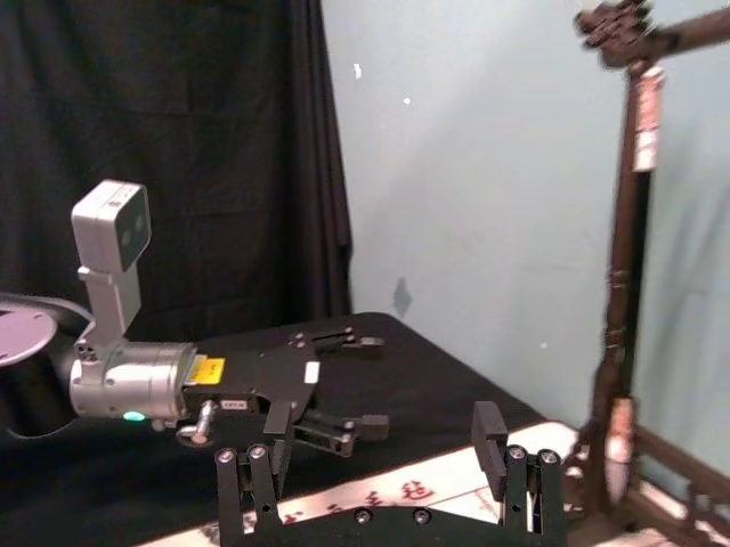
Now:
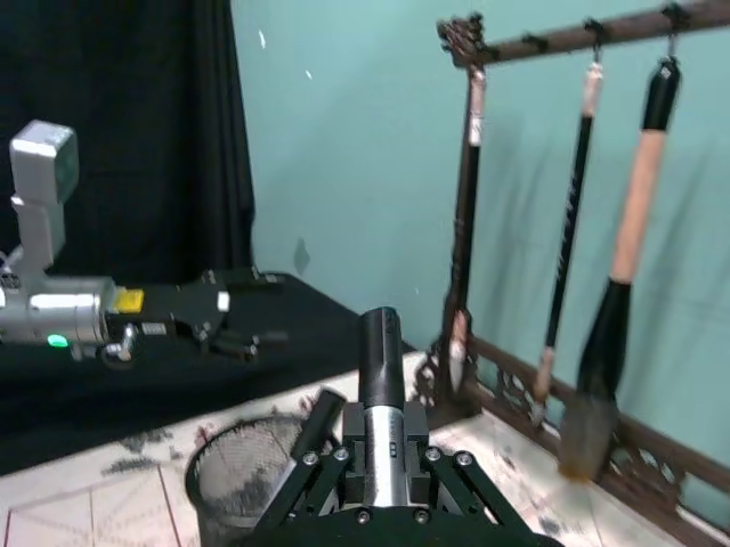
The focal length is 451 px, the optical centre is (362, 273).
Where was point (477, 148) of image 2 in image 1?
[647, 174]
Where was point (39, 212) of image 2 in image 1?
[106, 280]
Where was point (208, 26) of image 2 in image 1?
[304, 64]
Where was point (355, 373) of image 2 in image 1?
[471, 452]
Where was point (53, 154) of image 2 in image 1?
[113, 217]
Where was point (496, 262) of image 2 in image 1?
[659, 318]
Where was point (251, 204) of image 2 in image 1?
[349, 239]
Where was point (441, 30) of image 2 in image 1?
[583, 22]
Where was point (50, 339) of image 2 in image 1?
[126, 415]
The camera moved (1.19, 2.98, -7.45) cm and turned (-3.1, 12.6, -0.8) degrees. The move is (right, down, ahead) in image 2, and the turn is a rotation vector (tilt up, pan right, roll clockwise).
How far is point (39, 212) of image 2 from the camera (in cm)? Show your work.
Same point in image 1: (106, 280)
Lens distortion: small
With the camera's turn undone = (106, 280) rotated by (3.1, -12.6, 0.8) degrees = (-47, 250)
Parallax in x = -47 - 39 = -86 px
Pixels from centre = -47 - 362 = -409 px
Depth = (focal length * move right - pixels from centre * move ahead) / parallax = (451 * 1.19 - (-409) * (-7.45)) / (-86) = (536.69 - 3047.05) / (-86) = -2510.36 / (-86) = 29.2 cm
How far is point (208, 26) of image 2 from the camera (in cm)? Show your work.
Same point in image 1: (304, 64)
Lens distortion: small
With the camera's turn undone = (304, 64) rotated by (3.1, -12.6, 0.8) degrees = (199, 19)
Parallax in x = 199 - 208 = -9 px, too small to triangulate
Estimated depth ≈ 88.9 cm
